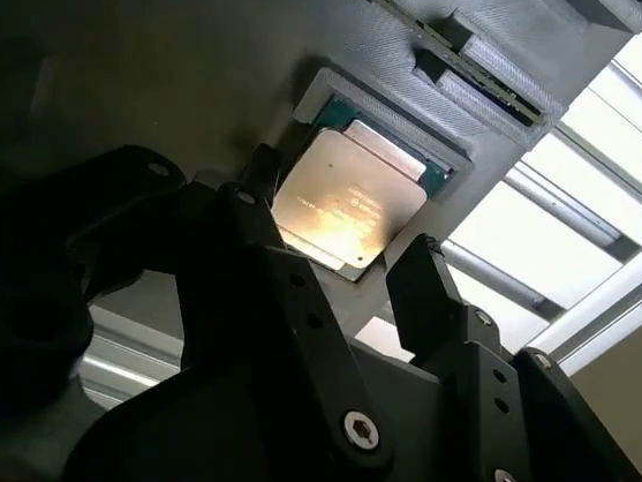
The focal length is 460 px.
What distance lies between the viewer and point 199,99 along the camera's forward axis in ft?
0.47

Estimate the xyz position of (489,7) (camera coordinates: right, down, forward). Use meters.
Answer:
(0.048, -0.066, 0.127)

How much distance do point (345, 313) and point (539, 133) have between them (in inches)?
3.97

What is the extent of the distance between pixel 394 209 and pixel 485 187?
0.04m

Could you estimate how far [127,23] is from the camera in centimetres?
13.0

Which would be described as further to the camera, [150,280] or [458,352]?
[150,280]

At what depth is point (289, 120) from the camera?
145 mm

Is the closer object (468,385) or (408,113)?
(468,385)

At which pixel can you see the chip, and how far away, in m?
(348, 196), 0.144 m

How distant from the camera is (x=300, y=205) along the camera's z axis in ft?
0.48

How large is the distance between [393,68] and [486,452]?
10.8 cm

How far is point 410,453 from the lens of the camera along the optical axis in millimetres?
73

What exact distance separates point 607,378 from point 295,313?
0.28m

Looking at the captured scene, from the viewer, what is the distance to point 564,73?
137mm

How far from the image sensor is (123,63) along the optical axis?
0.445ft

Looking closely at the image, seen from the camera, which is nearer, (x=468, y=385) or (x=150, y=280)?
(x=468, y=385)

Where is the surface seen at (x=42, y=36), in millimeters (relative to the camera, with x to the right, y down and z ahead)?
(-81, -59, 131)

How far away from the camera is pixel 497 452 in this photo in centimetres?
7.3
